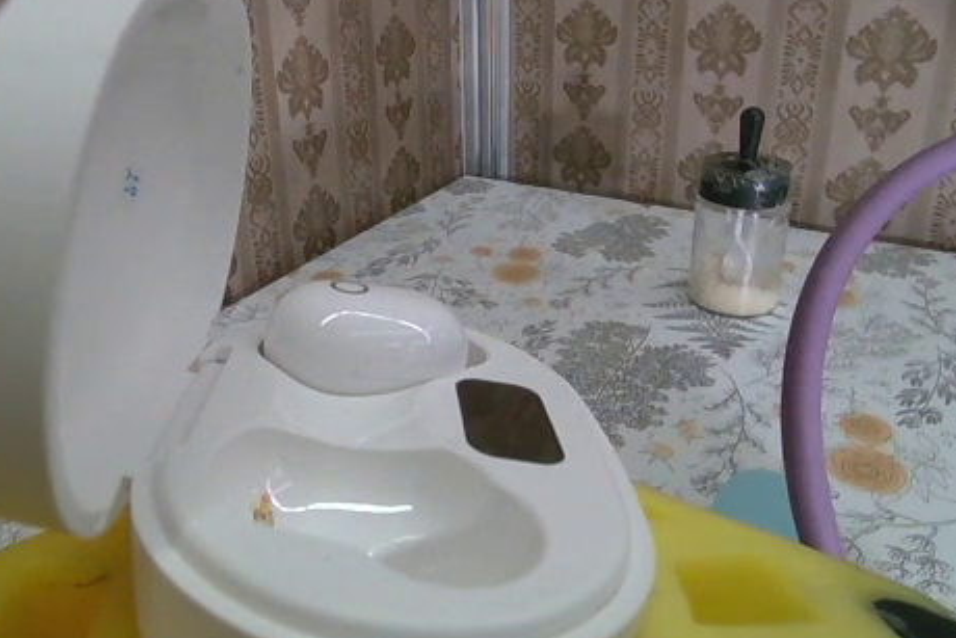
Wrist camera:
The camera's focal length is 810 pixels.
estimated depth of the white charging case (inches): 2
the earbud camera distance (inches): 3
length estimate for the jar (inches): 4
